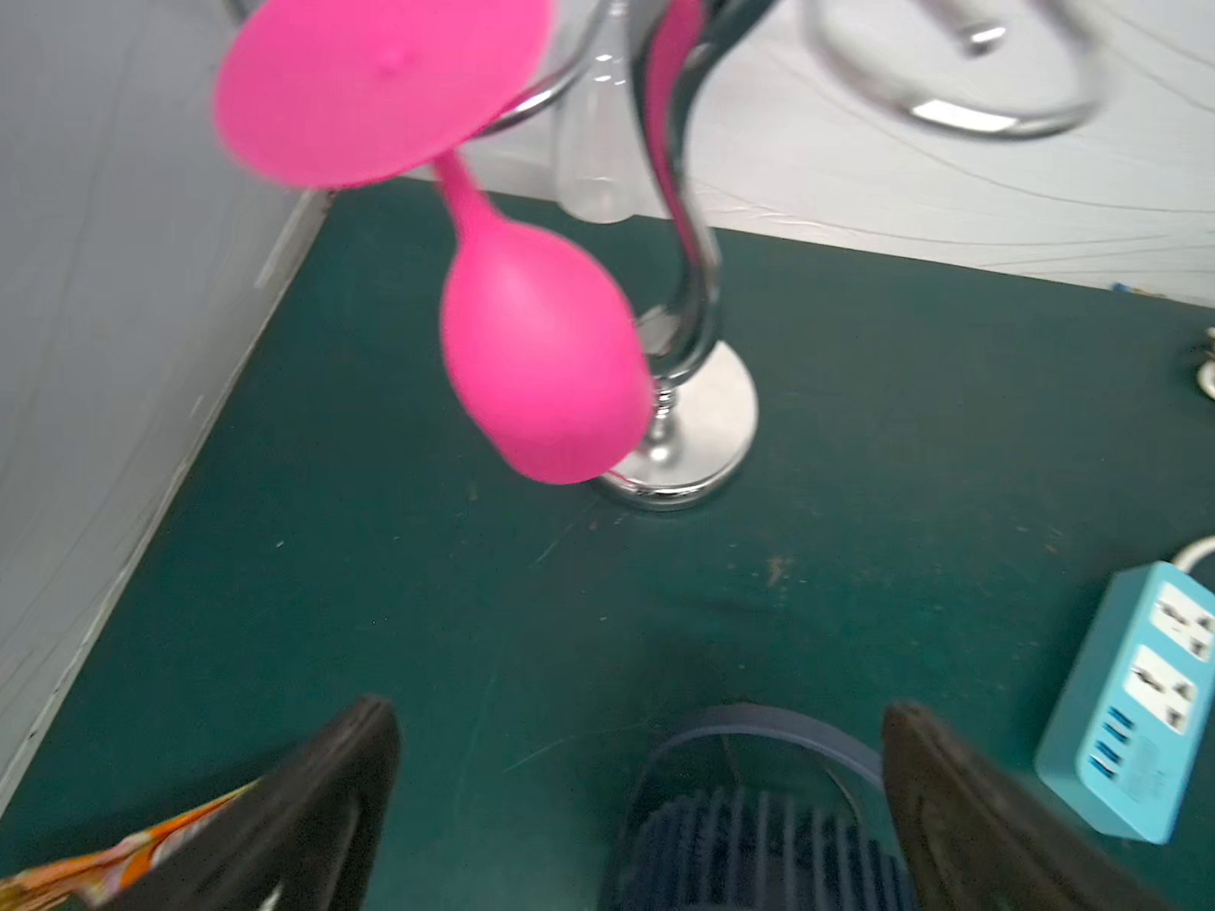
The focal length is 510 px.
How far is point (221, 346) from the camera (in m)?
0.40
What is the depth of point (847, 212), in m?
0.46
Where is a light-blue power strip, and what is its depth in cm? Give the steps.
Location: (1125, 729)
Endpoints: (1093, 827), (1175, 567)
Size in the image = sqrt((1175 - 1093)^2 + (827 - 567)^2) = 273 px
Physical size: about 16.3 cm
Distance from the camera = focal length * physical size / size in the image = 510 * 16.3 / 273 = 30.5 cm
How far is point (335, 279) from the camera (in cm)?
41.9
